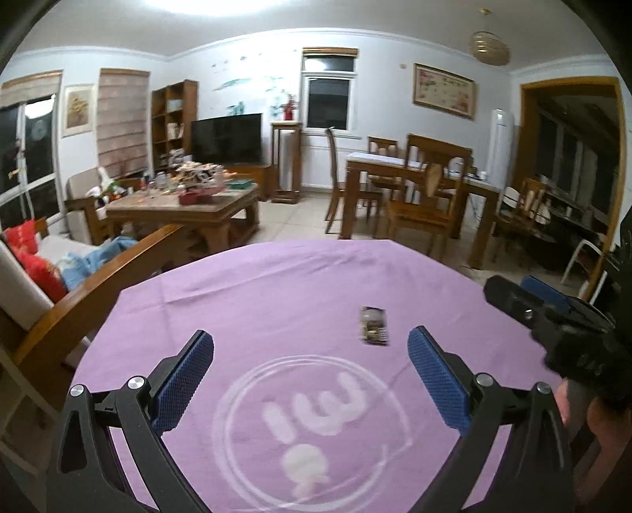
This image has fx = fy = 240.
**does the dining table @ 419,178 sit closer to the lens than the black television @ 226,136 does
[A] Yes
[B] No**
A

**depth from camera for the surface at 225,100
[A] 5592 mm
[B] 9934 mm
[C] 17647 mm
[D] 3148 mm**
D

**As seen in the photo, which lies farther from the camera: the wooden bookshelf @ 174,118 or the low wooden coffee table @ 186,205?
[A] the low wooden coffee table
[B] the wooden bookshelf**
B

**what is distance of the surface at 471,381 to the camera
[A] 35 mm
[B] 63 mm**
B

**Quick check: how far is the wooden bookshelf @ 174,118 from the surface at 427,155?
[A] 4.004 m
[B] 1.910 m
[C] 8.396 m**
A

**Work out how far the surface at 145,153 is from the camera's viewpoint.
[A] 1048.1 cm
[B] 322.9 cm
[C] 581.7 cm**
B

